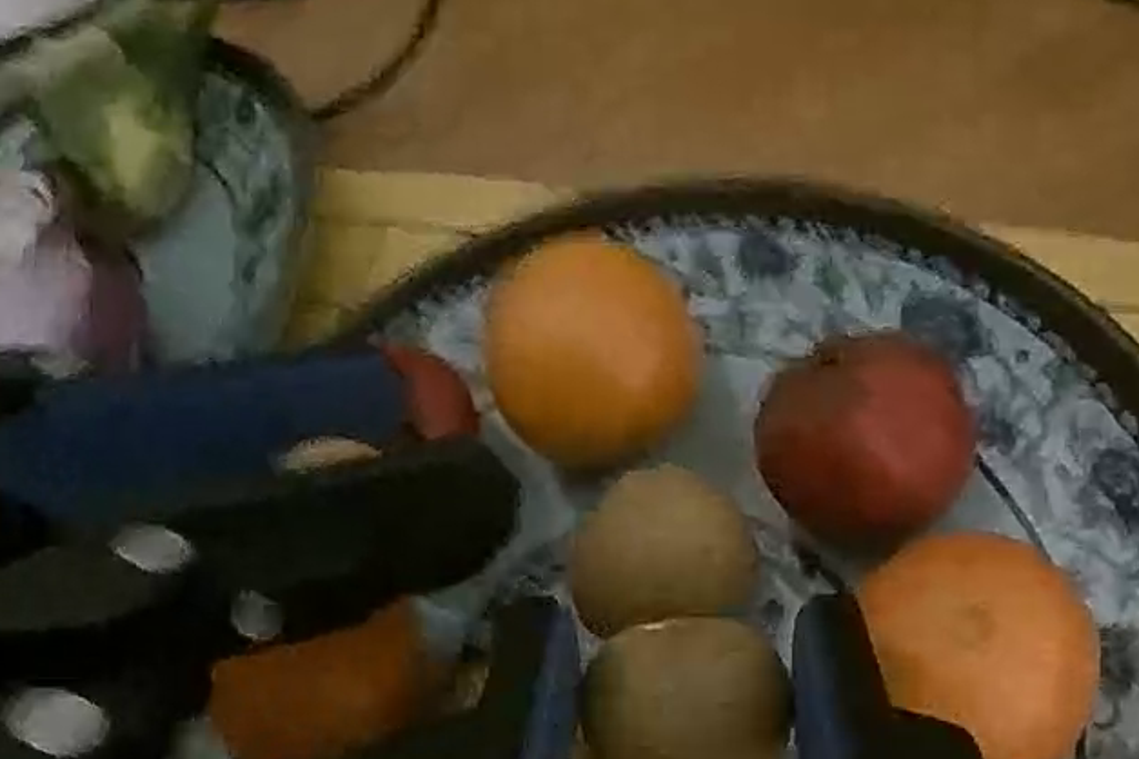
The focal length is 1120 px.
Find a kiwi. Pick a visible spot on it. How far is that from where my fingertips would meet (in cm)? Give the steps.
Where the fingertips would meet: at (700, 644), depth ≈ 12.9 cm
Kiwi: at (663, 545), depth ≈ 14.9 cm
Forward = object depth - fingertip depth = 14.9 - 12.9 = 2.0 cm
Right of the fingertips ≈ -0.5 cm
Down from the fingertips ≈ -0.8 cm
Total distance = sqrt(forward^2 + right^2 + down^2) = sqrt(2.0^2 + (-0.5)^2 + (-0.8)^2) = 2.2 cm
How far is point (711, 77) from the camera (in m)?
0.247
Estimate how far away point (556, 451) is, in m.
0.173
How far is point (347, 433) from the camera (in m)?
0.153
